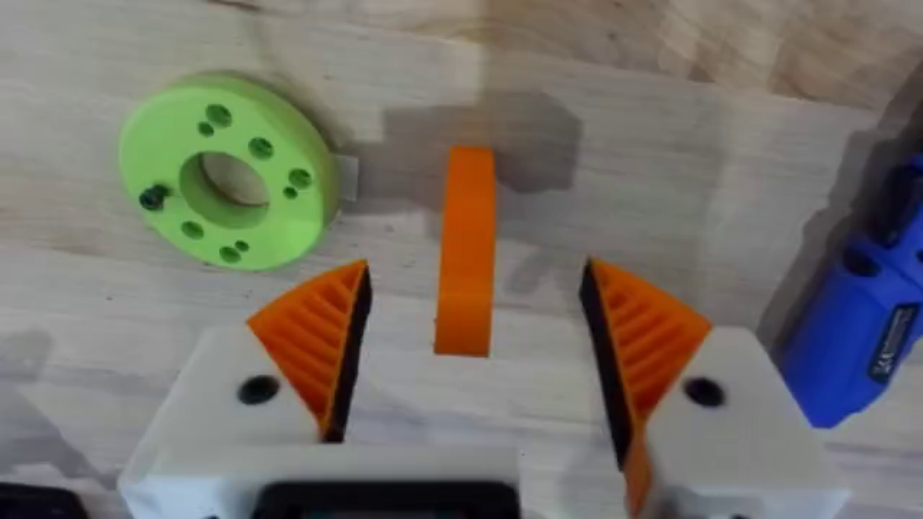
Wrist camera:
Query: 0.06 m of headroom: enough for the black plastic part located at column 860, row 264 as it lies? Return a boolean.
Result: true
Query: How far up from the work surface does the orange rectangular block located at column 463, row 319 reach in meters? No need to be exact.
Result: about 0.09 m
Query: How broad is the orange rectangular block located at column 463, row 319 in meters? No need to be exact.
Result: about 0.02 m
